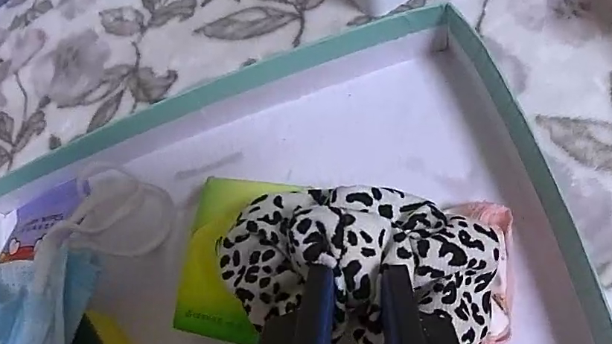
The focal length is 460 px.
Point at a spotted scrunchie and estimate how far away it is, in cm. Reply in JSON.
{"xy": [357, 230], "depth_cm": 12.5}
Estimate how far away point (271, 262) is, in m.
0.134
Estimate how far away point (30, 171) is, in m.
0.204
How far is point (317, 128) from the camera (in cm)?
20.5
